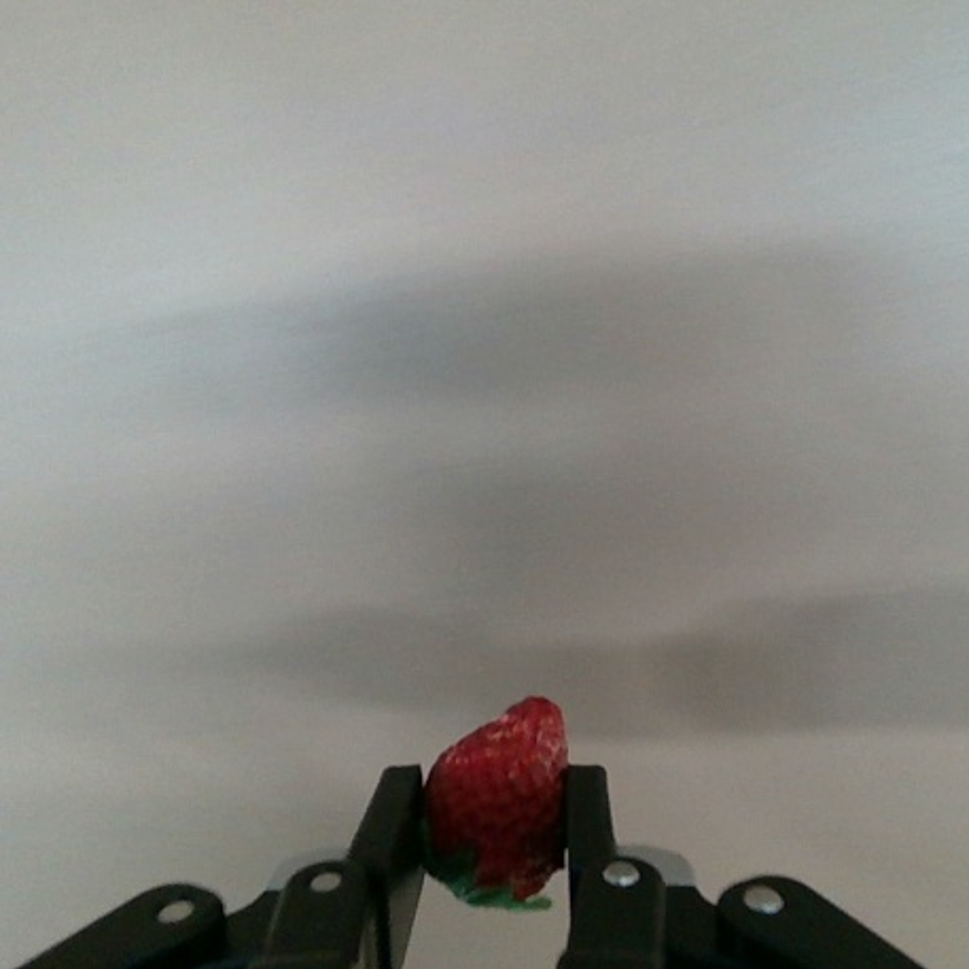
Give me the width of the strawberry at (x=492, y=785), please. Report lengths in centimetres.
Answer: 2.4
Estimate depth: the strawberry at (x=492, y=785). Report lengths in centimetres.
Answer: 14.1
